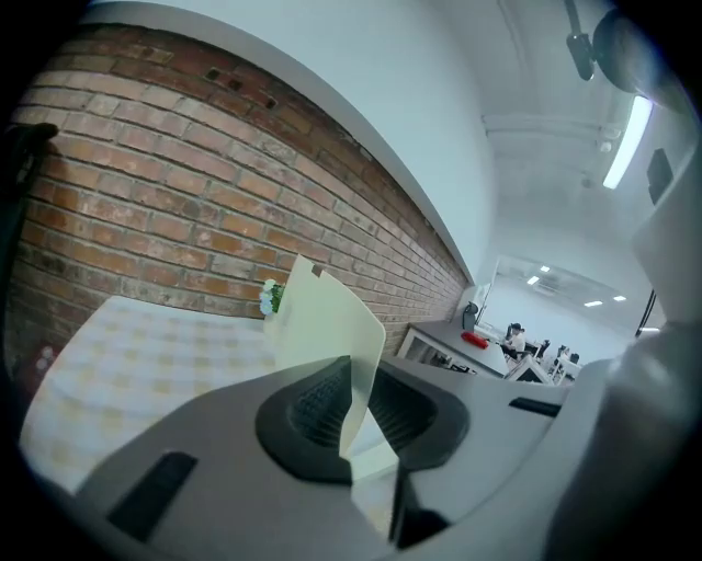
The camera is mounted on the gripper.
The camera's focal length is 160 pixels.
Operator: Which is the more distant of the spot at column 405, row 298 and the spot at column 394, row 354?
Robot: the spot at column 394, row 354
Operator: How far does the spot at column 445, row 251 lie from the point of view of this shot?
Robot: approximately 133 cm
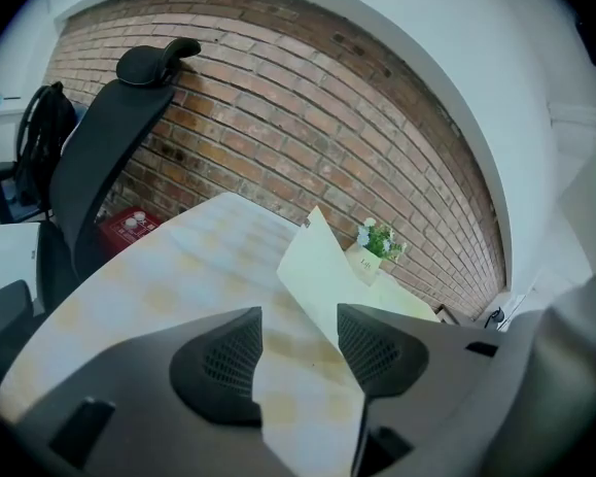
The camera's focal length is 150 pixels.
Operator: Which is the more distant of the spot at column 298, row 190 and the spot at column 170, row 270?
Robot: the spot at column 298, row 190
Operator: How far does the spot at column 304, row 118 lie from the point of view of this shot?
Robot: approximately 38 cm
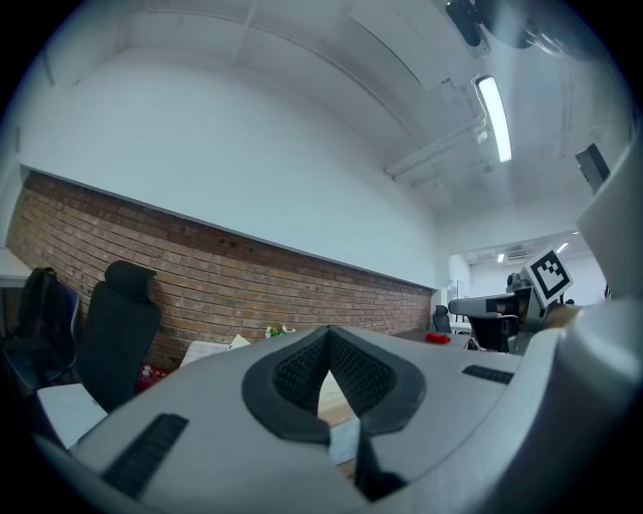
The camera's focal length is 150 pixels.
Operator: Which is the more distant of the spot at column 454, row 234 and the spot at column 357, row 214?
Robot: the spot at column 454, row 234
Operator: How far does the spot at column 352, row 375 lie from the point of view of this shot?
Robot: approximately 8 cm
